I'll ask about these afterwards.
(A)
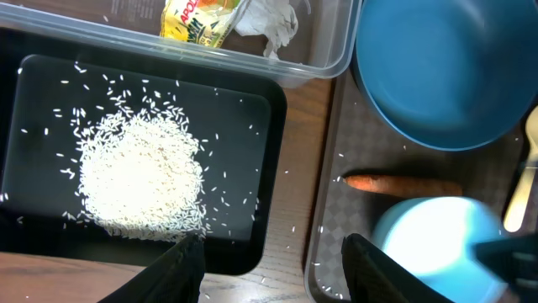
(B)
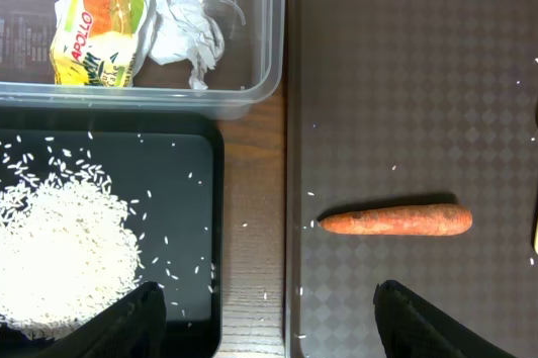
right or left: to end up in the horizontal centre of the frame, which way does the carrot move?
left
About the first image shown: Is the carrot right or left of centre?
right
